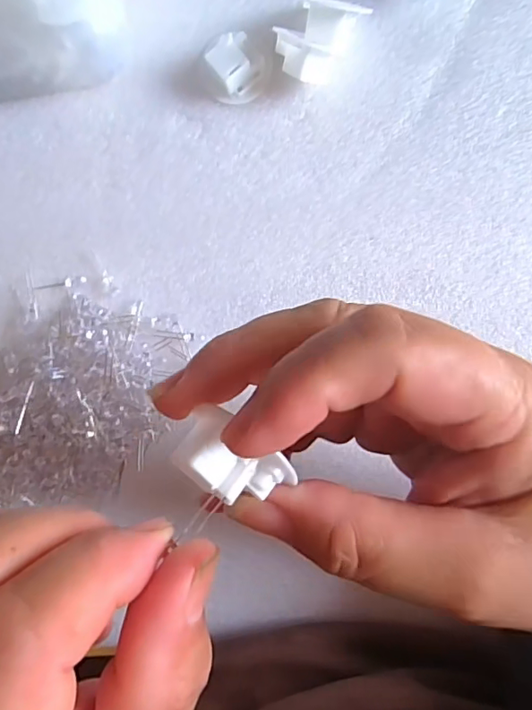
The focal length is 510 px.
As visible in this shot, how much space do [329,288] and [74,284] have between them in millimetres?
121

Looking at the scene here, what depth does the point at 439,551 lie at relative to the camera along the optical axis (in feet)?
0.391

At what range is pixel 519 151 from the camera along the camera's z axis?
226 millimetres

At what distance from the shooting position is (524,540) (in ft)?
0.387

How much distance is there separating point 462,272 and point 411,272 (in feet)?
0.073

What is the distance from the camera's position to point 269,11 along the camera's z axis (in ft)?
0.783

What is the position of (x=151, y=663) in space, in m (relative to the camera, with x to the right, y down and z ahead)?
(-0.023, 0.063, 0.104)

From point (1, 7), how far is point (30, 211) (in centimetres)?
8.7

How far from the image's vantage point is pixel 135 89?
0.246 metres

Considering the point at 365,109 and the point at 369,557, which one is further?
the point at 365,109

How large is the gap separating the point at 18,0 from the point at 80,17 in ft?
0.080

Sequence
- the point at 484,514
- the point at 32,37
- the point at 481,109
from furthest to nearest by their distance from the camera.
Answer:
1. the point at 481,109
2. the point at 32,37
3. the point at 484,514

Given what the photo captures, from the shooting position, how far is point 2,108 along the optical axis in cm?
25.3

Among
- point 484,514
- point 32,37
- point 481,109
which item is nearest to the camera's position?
point 484,514

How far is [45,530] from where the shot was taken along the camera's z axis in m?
0.109

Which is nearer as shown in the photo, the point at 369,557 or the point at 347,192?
the point at 369,557

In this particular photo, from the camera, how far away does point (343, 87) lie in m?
0.235

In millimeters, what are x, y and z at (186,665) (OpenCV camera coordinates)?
(-17, 66, 109)

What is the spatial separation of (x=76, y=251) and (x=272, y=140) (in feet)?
0.354

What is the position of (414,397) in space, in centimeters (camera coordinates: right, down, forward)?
(3.0, 0.9, 10.3)

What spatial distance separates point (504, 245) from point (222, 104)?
14.5 cm

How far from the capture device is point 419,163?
231 mm

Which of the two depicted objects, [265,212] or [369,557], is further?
[265,212]
